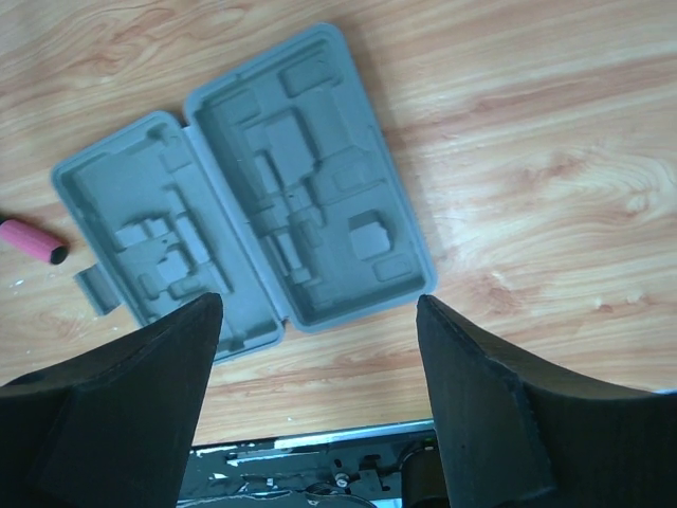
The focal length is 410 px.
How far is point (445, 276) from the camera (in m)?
0.331
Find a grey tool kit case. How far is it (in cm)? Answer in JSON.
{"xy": [269, 203], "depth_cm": 31.3}
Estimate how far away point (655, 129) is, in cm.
27.7
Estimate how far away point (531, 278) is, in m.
0.323
